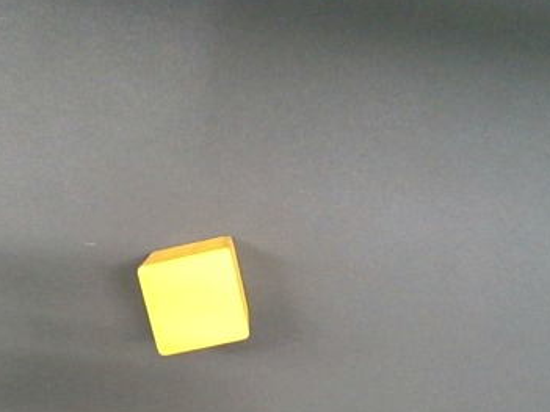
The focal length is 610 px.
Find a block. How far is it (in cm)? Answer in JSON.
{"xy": [193, 296], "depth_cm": 31.6}
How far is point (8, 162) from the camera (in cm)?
36.1
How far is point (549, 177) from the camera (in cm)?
34.2
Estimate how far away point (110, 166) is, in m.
0.358
